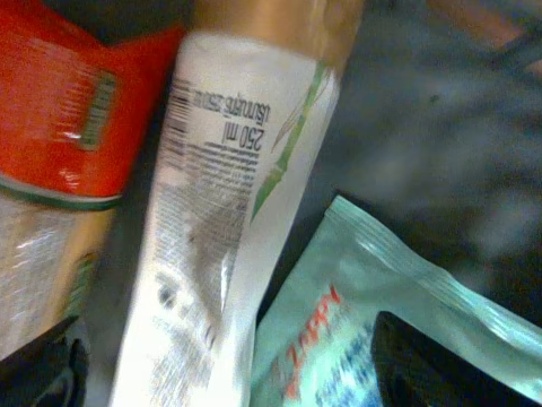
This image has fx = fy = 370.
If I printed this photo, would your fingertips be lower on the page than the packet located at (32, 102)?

Yes.

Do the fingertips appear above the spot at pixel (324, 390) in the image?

Yes.

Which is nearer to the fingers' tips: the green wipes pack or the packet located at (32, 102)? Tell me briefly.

It would be the green wipes pack.

